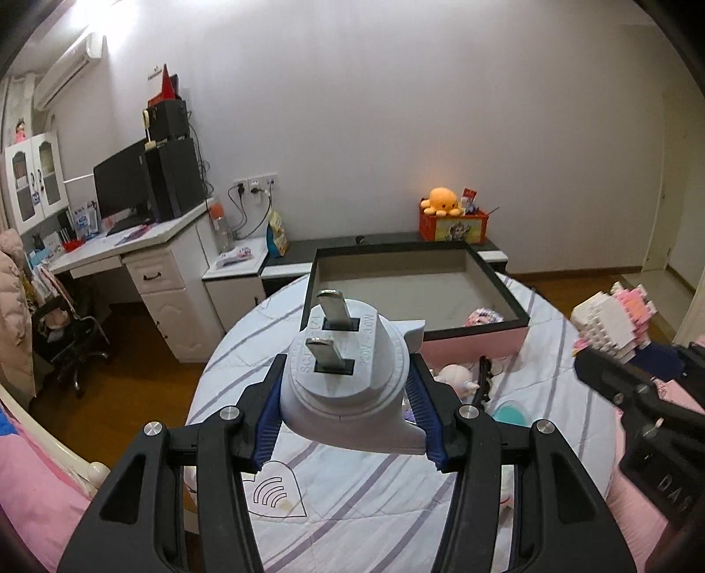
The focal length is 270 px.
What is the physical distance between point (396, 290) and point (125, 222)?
5.335ft

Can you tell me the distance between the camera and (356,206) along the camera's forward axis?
4.577 feet

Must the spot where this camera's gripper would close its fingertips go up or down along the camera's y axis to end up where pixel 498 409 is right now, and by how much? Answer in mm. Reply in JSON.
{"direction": "down", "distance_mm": 84}

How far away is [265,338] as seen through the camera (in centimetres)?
37.6

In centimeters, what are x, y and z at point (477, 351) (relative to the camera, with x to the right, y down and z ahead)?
(16.0, 7.4, 29.7)

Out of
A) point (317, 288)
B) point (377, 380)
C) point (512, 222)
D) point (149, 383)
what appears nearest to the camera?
point (377, 380)

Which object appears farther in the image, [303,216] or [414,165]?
[303,216]

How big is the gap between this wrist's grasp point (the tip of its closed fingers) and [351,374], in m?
0.062

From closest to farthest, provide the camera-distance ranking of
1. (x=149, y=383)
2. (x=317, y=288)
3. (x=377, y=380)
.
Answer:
(x=377, y=380)
(x=317, y=288)
(x=149, y=383)

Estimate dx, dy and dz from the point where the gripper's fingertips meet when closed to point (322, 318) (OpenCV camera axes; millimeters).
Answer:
(-7, -26, -49)

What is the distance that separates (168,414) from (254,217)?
1.130m

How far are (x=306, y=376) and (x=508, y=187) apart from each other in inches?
66.80

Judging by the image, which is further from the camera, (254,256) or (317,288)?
(254,256)

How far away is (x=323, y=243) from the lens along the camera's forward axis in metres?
1.416

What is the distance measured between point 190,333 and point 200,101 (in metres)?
1.222

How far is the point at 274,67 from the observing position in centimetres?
96.7

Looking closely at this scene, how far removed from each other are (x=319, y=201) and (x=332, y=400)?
1.409 meters

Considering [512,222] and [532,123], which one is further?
[512,222]

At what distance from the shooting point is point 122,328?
5.155ft

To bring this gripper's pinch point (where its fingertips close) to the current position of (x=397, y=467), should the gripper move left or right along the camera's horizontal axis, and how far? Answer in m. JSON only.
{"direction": "right", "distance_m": 0.048}

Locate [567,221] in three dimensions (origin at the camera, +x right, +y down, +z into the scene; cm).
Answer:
(156.1, -48.6, 138.9)

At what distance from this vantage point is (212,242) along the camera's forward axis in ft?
4.219

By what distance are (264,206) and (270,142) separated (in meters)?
0.347

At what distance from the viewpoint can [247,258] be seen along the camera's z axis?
1248 mm

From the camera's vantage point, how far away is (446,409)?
0.077 meters

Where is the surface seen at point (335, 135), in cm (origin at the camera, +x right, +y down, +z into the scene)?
(-5.1, -76.7, 118.9)

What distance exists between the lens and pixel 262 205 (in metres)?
1.363
